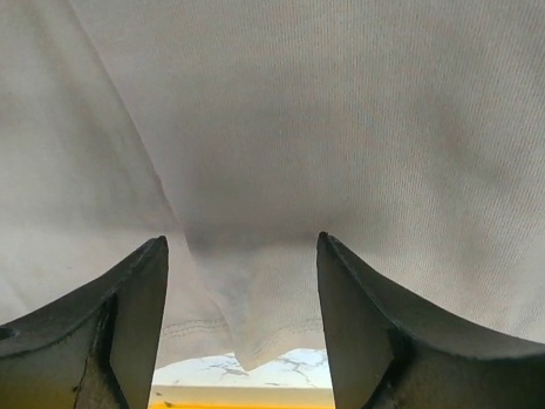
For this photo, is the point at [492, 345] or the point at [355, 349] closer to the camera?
The point at [492, 345].

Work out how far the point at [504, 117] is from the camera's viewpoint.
4.7 inches.

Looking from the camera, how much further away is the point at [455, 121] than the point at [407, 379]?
2.0 inches.

